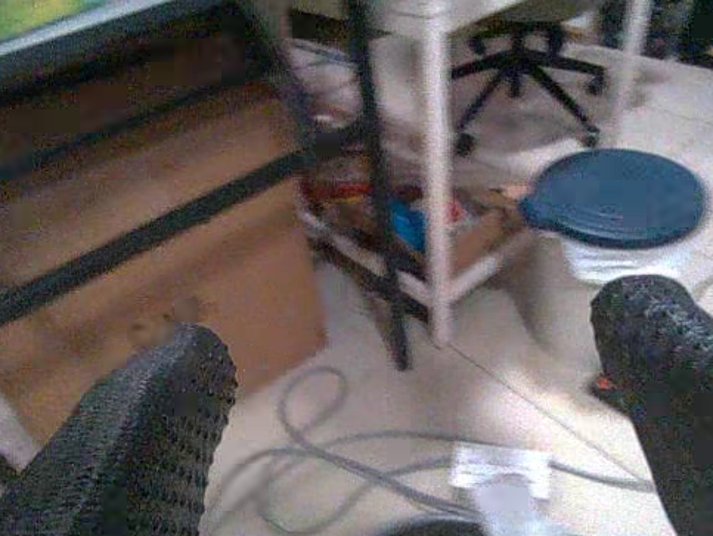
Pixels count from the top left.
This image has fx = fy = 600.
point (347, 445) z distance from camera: 96.3 centimetres.
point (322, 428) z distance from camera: 99.0 centimetres.
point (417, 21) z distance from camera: 77.8 centimetres.
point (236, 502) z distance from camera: 91.1 centimetres.
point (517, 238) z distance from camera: 113.4 centimetres.
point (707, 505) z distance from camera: 7.1 centimetres.
